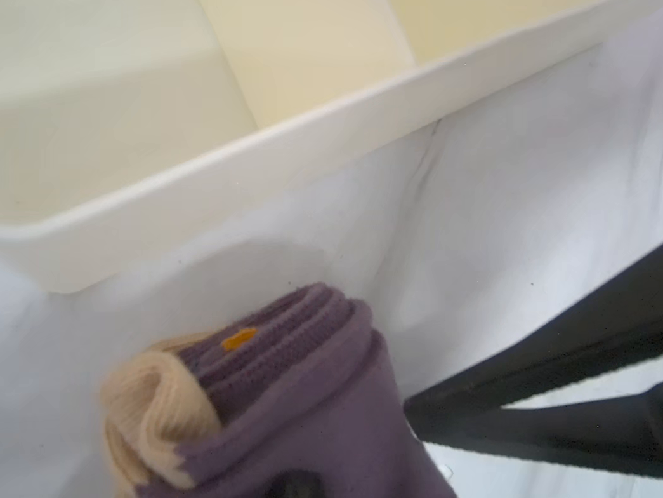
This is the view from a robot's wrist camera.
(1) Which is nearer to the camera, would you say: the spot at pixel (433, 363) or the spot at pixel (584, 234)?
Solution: The spot at pixel (433, 363).
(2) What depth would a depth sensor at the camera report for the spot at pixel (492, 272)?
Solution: 17.2 cm.
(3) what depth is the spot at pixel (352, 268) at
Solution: 14.1 cm.
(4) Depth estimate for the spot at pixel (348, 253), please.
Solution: 14.1 cm.
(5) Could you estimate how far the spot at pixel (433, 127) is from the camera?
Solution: 17.0 cm.
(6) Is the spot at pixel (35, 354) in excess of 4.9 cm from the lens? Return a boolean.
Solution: True
